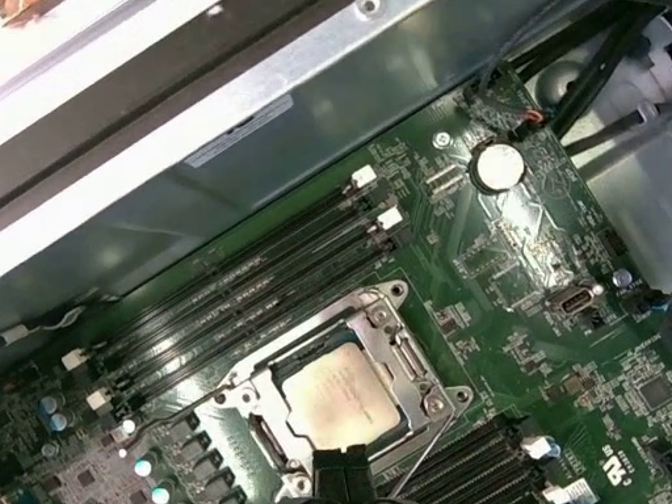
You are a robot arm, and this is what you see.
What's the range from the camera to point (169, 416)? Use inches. 9.1 inches.
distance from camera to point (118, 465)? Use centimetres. 23.2 centimetres.
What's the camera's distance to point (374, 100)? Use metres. 0.180 metres.
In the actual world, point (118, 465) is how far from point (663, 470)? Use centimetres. 24.7 centimetres.
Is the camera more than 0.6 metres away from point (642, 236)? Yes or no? No.
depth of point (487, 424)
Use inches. 9.1 inches.
